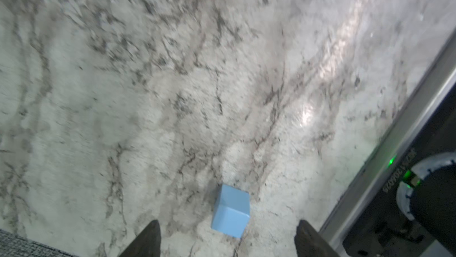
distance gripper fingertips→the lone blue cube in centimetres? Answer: 8.5
